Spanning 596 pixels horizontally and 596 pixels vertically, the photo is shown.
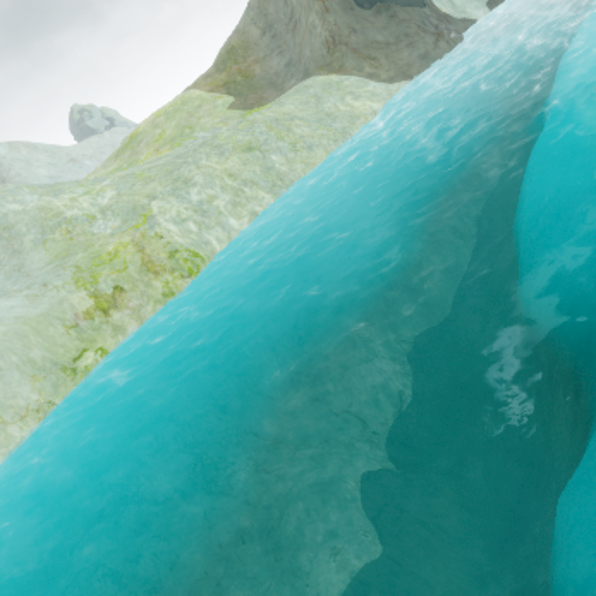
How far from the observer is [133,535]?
18138mm

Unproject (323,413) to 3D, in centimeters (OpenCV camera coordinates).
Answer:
(102, 399, 2112)

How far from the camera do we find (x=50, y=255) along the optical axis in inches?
1084

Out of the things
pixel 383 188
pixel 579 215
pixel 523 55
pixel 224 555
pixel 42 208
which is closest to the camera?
pixel 579 215

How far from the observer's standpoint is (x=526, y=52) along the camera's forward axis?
35470 mm

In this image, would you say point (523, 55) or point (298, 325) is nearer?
point (298, 325)

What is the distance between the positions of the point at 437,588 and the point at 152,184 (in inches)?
878

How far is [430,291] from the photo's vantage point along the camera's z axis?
23.7 m

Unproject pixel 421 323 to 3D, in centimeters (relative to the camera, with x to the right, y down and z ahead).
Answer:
(525, 95, 2329)

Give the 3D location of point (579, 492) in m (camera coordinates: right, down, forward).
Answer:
(4.91, 3.28, 9.85)

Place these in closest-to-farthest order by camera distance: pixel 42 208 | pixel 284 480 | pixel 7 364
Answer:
pixel 284 480, pixel 7 364, pixel 42 208

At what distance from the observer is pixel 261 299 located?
24.2 meters

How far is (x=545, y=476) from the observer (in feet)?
56.6

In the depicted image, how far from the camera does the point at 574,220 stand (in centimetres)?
1449

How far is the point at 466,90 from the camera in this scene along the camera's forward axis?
1314 inches

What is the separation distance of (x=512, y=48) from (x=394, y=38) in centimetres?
860

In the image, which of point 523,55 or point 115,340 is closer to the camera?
point 115,340

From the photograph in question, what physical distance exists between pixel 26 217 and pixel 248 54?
2423 cm

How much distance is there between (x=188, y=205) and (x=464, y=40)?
22.9 m

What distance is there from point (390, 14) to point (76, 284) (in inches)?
1112

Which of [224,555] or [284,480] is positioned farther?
[284,480]

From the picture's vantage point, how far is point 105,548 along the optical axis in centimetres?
1789

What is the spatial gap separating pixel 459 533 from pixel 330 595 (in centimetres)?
474
